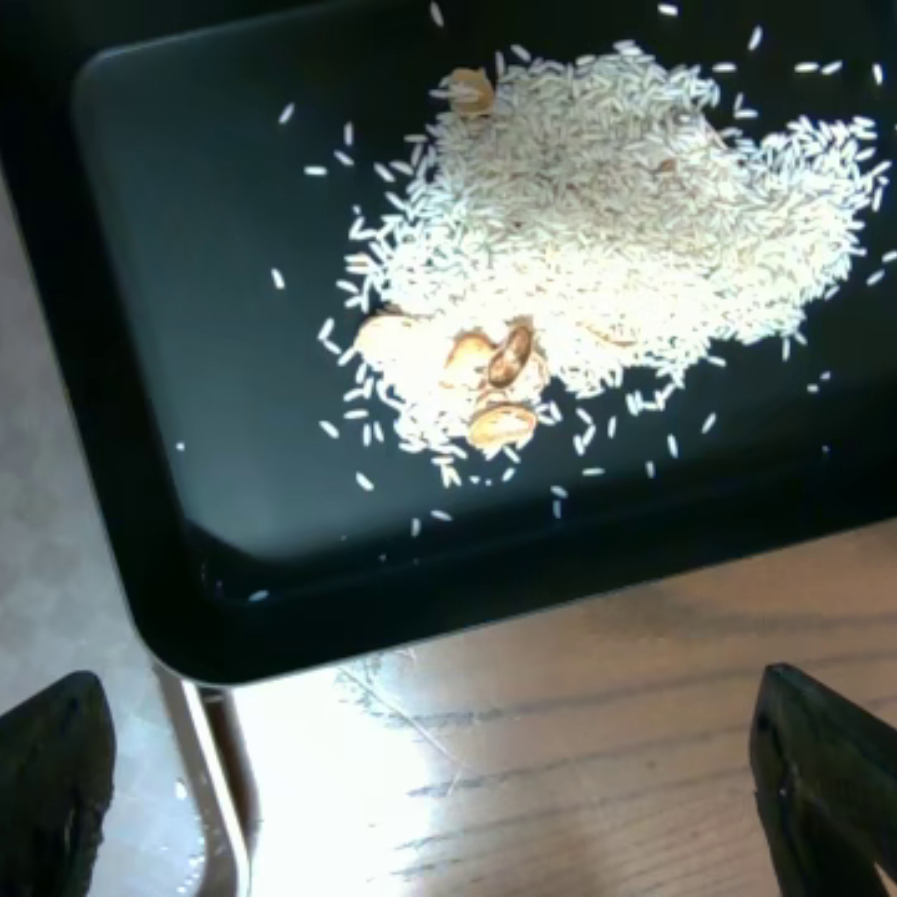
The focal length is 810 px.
Q: How far apart sideways are the gripper tips and the black tray at <138, 88>, and in what direction?
A: 8.0 centimeters left
Q: how far forward must the claw go to be level with the black tray at <138, 88>
A: about 17.8 centimeters
